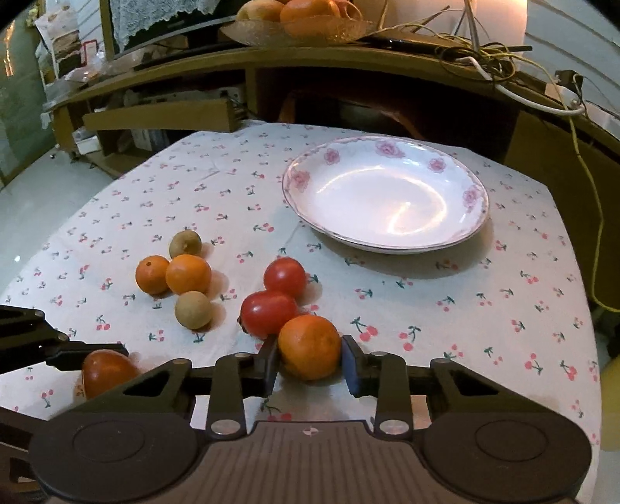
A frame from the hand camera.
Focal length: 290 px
1. Check whether the orange at (309,340) measures more than 0.6 inches from side to side. Return a boolean.
True
2. I need to know which is nearer the camera, the orange at (309,340) or the white flowered plate at (386,195).
The orange
3. Give an estimate of the distance between the white flowered plate at (386,195) and the orange at (309,340). Round it. Spell it out.
Seven inches
4. Need depth of the tomato at (266,310) from the camera. Round it. Spell it out.
Six inches
